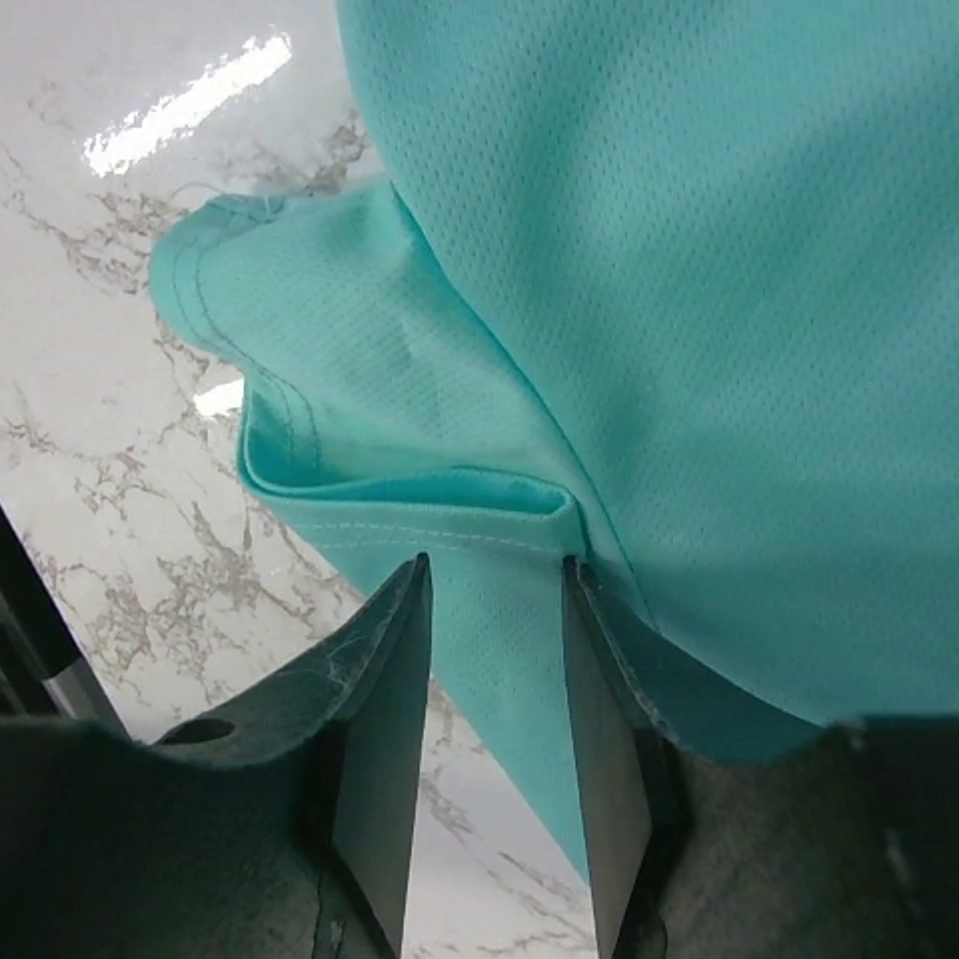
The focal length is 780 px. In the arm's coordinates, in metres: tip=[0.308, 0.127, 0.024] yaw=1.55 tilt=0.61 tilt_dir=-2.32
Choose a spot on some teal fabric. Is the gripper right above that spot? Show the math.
Teal fabric: at (744, 304)
Where the gripper would land: (515, 566)
Offset right in the image ≈ 0.038 m
Offset up in the image ≈ 0.057 m
Image right, in the arm's axes = (cos(yaw), sin(yaw)) = (cos(1.55), sin(1.55)) = (0.021, 1.000)
Image up, in the arm's axes = (-sin(yaw), cos(yaw)) = (-1.000, 0.021)
Move = offset right · image right + offset up · image up = 0.038 · (0.021, 1.000) + 0.057 · (-1.000, 0.021) = (-0.056, 0.039) m
Target = tip + move = (0.308, 0.127) + (-0.056, 0.039) = (0.252, 0.166) m
Length of the move = √((-0.056)² + 0.039²) = 0.068 m
Lined up (within 0.02 m)? 0.068 ≥ 0.02, so no
